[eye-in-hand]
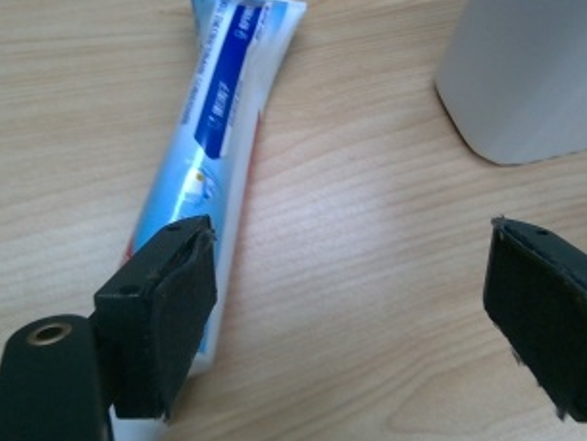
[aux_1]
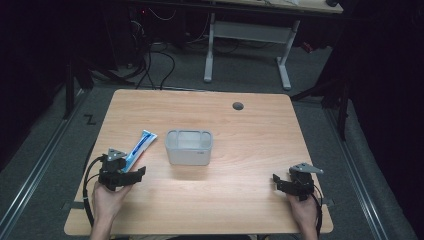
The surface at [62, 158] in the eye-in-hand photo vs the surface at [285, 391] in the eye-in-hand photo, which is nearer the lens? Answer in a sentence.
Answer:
The surface at [285, 391] in the eye-in-hand photo is closest.
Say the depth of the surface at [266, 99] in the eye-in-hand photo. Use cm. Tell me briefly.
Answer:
Looks like 20 cm.
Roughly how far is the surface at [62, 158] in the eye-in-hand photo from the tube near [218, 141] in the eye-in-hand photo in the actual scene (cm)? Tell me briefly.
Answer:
Around 8 cm, point to point.
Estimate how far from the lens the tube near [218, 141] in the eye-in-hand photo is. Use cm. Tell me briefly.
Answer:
15 cm or so.
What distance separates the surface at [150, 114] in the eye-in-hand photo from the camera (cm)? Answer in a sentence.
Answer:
I'd say 20 cm.
